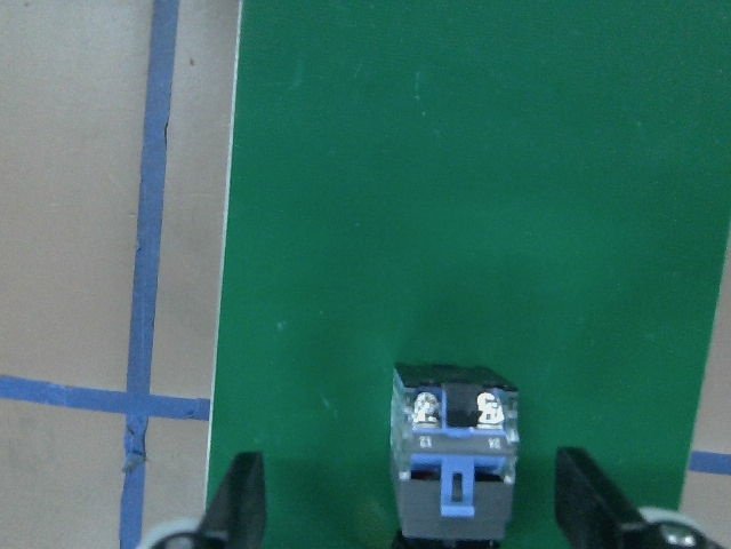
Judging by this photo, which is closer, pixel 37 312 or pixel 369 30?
pixel 369 30

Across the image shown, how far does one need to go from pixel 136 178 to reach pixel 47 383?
99 mm

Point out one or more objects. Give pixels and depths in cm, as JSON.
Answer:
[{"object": "contact block", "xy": [455, 446], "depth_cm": 13.4}]

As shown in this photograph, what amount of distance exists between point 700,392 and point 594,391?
0.03 meters

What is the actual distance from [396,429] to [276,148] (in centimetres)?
8.7

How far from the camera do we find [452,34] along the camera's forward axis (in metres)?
0.15

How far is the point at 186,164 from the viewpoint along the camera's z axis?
22.2 cm

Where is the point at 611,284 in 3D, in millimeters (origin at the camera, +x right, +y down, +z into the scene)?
(73, 4, 160)

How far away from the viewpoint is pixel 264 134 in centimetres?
15.2

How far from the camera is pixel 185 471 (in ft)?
0.78

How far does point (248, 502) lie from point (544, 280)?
4.08 inches

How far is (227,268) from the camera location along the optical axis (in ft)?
0.51

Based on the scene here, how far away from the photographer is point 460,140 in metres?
0.15

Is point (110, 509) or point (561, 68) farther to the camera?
point (110, 509)

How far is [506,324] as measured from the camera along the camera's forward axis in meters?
0.16

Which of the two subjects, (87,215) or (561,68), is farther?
(87,215)

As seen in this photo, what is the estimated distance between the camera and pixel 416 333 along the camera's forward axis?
161 mm

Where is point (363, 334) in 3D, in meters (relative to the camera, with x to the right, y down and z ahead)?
(-0.003, 0.019, 0.160)
